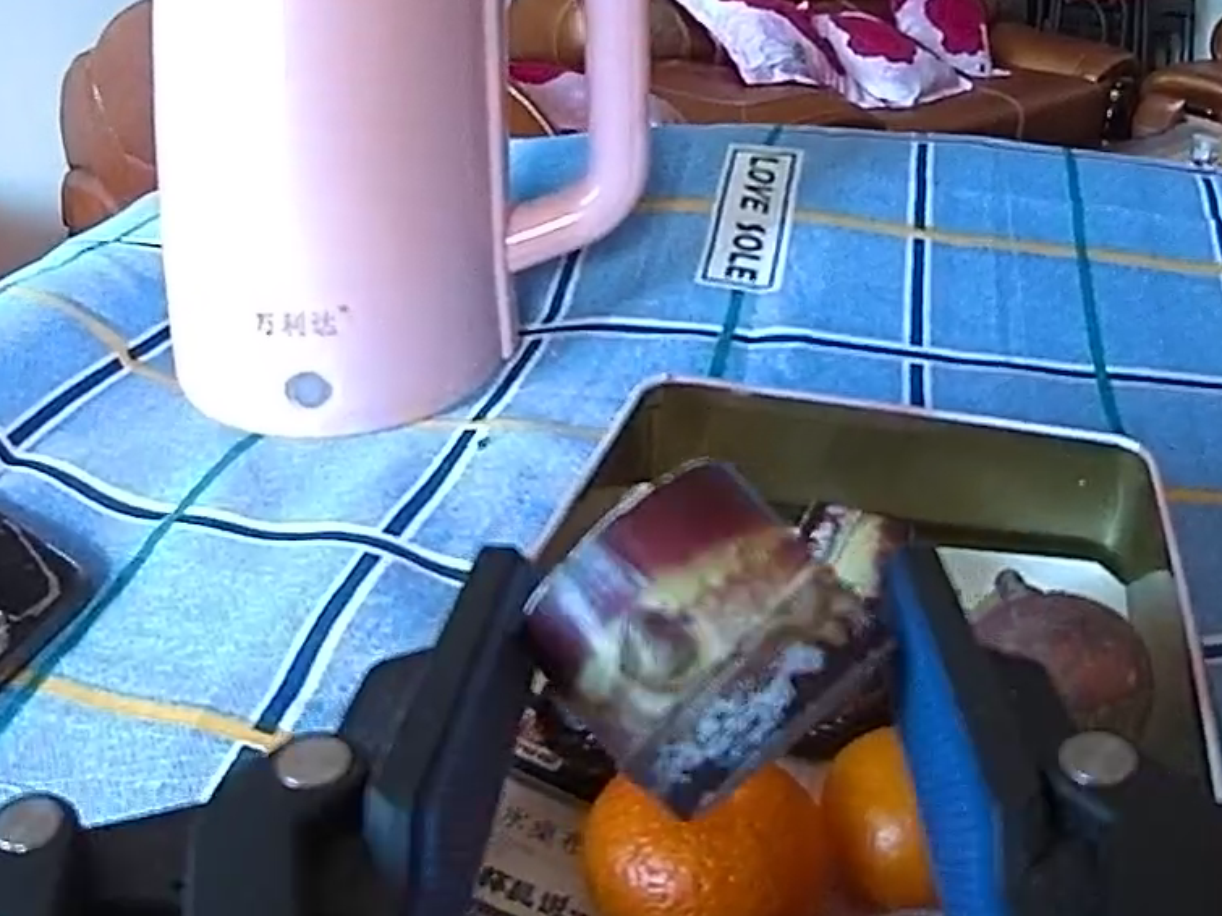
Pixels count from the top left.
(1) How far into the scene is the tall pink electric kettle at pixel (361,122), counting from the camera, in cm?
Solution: 30.8 centimeters
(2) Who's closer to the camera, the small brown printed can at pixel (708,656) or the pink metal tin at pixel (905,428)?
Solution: the small brown printed can
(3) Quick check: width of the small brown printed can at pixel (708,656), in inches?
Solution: 1.2 inches
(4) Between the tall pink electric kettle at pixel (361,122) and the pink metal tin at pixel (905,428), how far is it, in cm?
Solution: 19.8 centimeters
